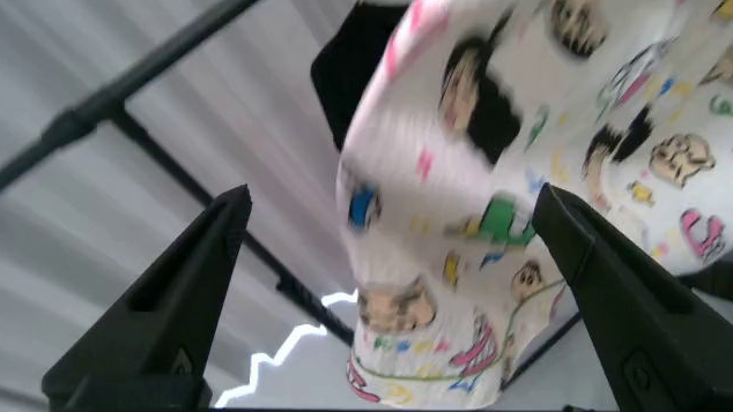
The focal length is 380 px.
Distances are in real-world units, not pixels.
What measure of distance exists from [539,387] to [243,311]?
3.257ft

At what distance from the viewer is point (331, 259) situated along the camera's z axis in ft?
4.805

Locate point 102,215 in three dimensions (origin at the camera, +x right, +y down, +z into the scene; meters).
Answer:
(-0.739, 0.026, 1.039)

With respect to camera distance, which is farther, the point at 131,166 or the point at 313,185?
the point at 313,185

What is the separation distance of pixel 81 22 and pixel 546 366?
1469mm

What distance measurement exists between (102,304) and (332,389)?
0.786m

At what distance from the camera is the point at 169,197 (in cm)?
110.4

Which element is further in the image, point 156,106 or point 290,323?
point 290,323

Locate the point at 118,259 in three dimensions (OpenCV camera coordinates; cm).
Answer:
(-74.1, 15.9, 111.1)

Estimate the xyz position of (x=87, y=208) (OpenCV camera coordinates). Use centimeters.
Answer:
(-76.4, 0.6, 101.6)

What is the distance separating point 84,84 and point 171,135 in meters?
0.220

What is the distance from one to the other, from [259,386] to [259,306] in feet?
1.011

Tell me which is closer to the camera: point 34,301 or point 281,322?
point 34,301

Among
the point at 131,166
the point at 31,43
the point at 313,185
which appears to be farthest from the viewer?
the point at 313,185

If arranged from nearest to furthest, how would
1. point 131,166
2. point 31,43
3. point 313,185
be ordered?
point 31,43
point 131,166
point 313,185

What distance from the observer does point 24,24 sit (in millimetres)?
806

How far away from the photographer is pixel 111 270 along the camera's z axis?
43.91 inches

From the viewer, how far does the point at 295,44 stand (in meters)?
1.054

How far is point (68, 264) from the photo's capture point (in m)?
1.055

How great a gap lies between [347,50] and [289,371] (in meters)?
1.205

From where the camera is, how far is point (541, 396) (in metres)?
1.040

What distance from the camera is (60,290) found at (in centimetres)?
107.0

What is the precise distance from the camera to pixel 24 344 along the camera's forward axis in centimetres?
109.5
